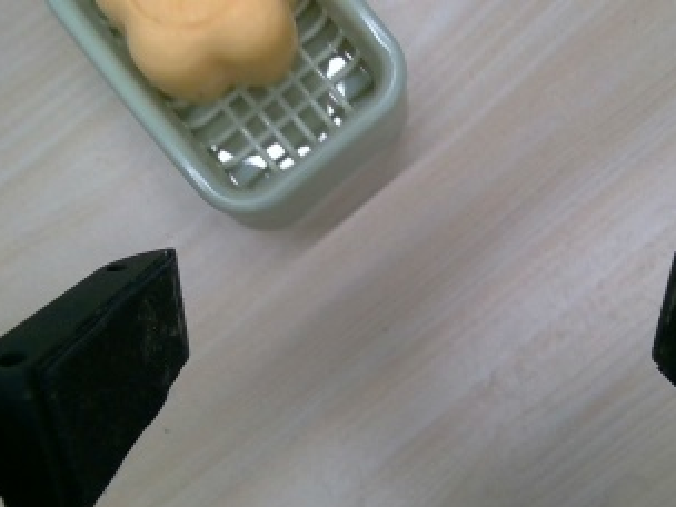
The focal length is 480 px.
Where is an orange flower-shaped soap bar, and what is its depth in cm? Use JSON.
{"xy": [207, 45], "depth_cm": 14.6}
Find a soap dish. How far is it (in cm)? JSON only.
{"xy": [263, 147], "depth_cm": 17.8}
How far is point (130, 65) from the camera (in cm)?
16.5
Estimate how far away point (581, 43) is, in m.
0.195
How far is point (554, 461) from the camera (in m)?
0.192
